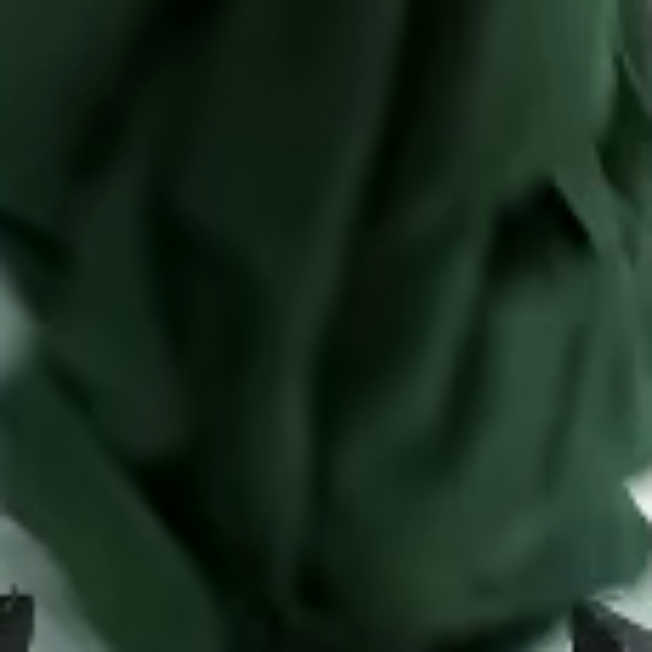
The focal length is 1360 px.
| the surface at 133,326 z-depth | 30.7 cm |
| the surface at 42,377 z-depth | 29.9 cm |
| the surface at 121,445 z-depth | 31.2 cm |
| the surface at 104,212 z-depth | 30.1 cm |
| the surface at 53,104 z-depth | 29.1 cm |
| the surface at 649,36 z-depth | 43.2 cm |
